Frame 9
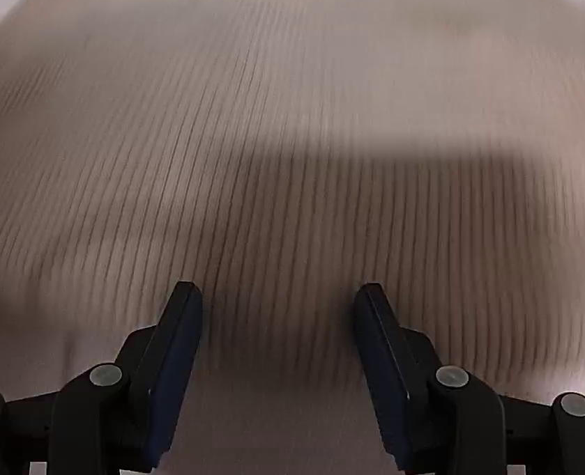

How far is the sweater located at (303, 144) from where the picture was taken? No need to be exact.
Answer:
6 inches
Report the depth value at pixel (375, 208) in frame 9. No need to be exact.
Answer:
6 inches
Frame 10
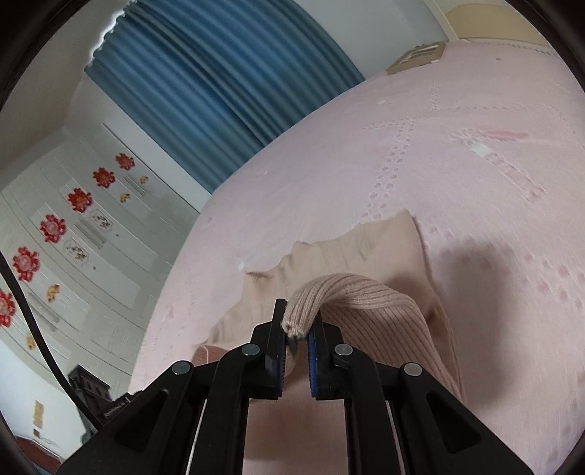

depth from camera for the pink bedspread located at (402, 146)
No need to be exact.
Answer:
16 inches
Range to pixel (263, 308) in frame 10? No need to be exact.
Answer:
14 inches
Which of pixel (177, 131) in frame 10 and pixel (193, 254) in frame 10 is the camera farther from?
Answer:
pixel (177, 131) in frame 10
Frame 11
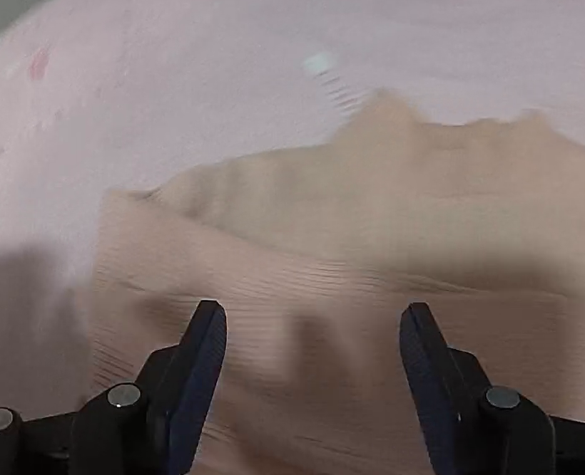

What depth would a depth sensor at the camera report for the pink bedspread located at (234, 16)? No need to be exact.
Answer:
17 inches
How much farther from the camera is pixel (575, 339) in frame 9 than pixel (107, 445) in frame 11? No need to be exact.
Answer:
2 inches
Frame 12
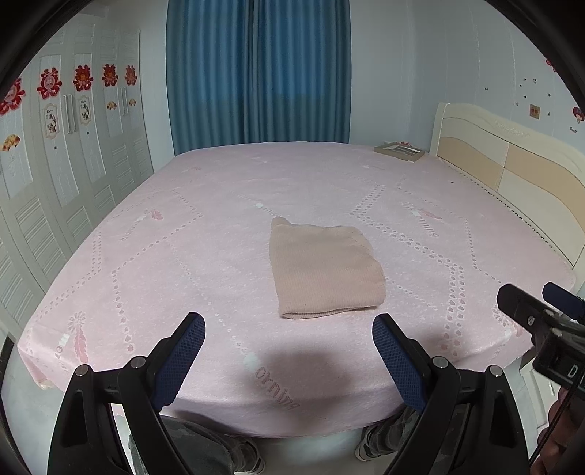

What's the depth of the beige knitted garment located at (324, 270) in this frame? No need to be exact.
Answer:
16 inches
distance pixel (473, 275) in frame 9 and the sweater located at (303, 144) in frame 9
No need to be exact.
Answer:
3 inches
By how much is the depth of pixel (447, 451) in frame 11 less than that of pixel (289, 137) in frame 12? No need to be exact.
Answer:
80 inches
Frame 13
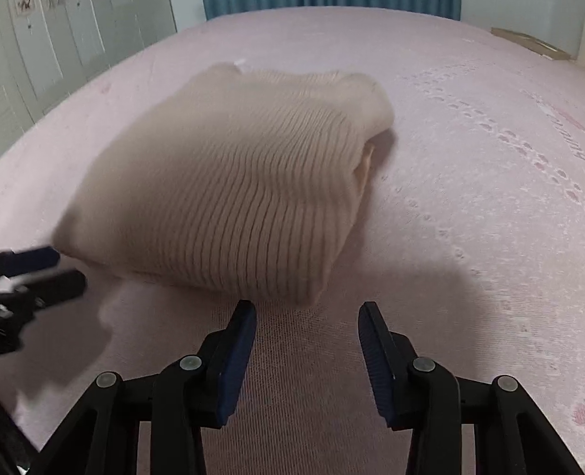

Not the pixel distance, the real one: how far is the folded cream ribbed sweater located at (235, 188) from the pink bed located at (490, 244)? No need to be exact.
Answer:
6 inches
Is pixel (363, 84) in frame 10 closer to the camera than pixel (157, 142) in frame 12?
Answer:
yes
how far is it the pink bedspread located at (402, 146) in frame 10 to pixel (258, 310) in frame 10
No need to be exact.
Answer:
17 inches
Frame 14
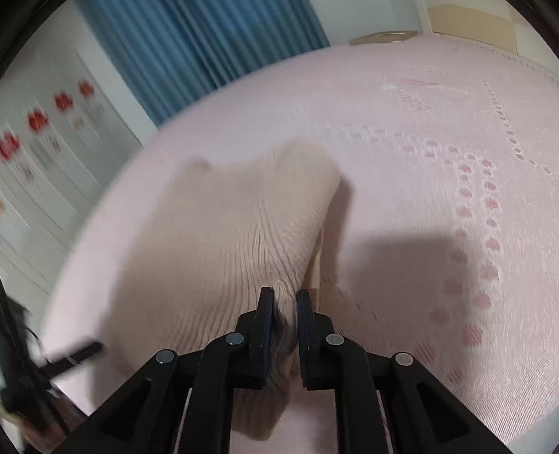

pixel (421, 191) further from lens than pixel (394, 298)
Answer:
yes
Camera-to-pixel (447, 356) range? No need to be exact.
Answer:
3 inches
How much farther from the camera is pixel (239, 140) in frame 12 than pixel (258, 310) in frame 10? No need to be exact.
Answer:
68 inches
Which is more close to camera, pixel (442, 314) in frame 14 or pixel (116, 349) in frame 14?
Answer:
pixel (442, 314) in frame 14
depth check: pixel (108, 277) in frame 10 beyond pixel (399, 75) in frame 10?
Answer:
yes
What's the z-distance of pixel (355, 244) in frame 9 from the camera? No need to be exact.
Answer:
6 inches
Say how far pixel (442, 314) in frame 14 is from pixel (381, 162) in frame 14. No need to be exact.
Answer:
7 inches
